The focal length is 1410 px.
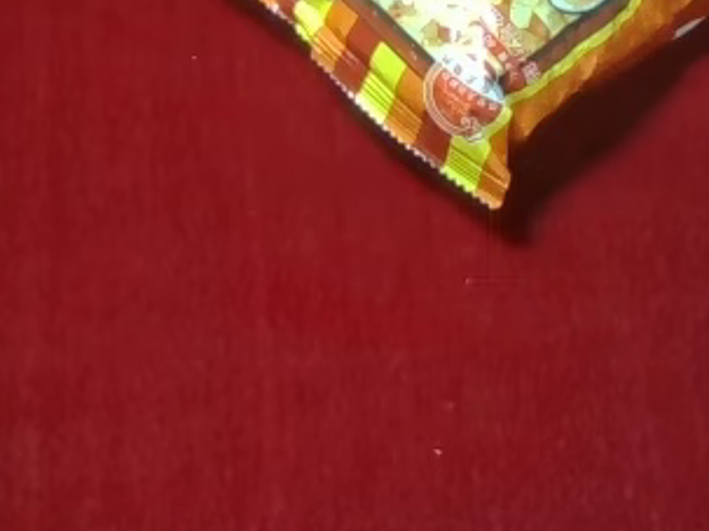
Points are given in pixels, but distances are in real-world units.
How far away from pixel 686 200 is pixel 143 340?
16.2 centimetres

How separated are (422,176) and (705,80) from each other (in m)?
0.094

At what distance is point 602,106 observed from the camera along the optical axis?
431 millimetres

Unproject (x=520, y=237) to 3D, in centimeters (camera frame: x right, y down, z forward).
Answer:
(4.8, -0.8, 40.9)

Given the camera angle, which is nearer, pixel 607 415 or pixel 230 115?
pixel 607 415

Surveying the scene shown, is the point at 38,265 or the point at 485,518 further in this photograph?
the point at 38,265

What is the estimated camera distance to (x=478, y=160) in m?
0.387

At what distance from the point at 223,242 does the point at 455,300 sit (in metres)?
0.068

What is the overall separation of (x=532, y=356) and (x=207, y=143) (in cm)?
11.6

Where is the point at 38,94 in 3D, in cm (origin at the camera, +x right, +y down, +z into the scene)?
(-9.7, -5.2, 43.0)

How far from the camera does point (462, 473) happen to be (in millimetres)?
375

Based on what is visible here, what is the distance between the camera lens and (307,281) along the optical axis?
1.316 ft

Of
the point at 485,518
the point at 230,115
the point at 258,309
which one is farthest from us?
the point at 230,115

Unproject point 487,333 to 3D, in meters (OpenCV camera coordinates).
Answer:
(0.037, 0.019, 0.394)

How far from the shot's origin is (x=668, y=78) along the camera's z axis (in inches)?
17.18

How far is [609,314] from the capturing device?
15.65 inches

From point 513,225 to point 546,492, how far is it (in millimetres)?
80

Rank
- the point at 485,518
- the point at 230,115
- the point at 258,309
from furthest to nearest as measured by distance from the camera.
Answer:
1. the point at 230,115
2. the point at 258,309
3. the point at 485,518

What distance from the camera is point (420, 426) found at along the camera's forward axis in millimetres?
381

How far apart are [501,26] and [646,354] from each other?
0.098m

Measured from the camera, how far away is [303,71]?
1.432 feet

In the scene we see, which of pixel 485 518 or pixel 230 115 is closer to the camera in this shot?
pixel 485 518

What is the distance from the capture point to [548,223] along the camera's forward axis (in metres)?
0.411
